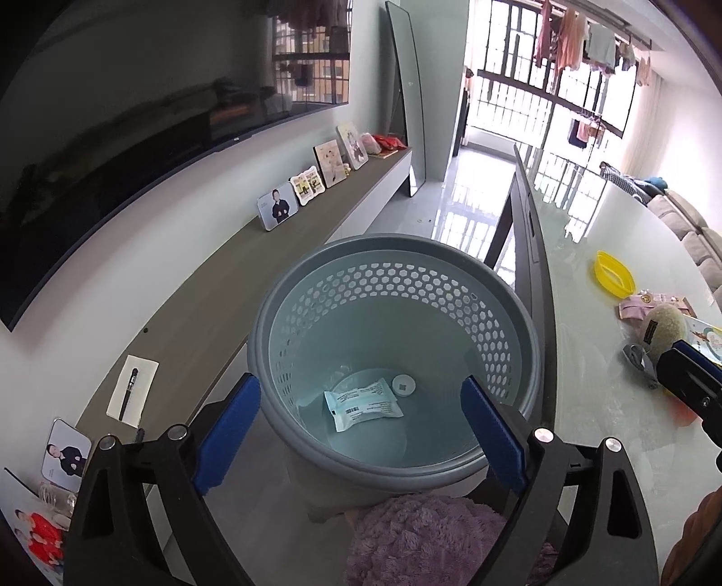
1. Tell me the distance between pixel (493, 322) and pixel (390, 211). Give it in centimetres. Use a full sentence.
The Euclidean distance from pixel (493, 322) to pixel (390, 211) measures 161.5 centimetres.
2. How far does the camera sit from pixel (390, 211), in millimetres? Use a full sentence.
From the lens, pixel (390, 211) is about 1778 millimetres away.
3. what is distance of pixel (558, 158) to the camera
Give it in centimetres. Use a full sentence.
The estimated depth of pixel (558, 158) from the camera is 73.3 centimetres.
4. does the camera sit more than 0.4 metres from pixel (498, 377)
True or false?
False
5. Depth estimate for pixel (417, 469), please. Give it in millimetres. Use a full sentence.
Measured from the camera, pixel (417, 469) is 155 millimetres away.
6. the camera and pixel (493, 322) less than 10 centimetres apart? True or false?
False
